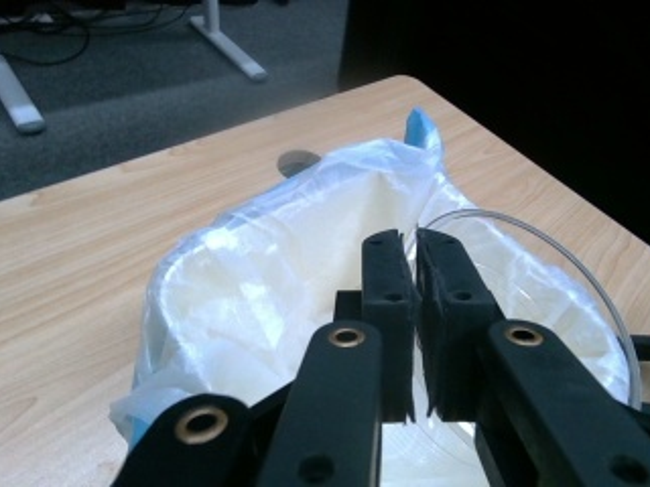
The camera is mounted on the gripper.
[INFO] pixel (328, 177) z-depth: 223 mm
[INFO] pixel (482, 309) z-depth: 77 mm
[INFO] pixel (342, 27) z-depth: 2128 mm
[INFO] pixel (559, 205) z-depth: 470 mm
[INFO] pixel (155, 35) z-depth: 1818 mm
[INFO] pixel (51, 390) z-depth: 288 mm
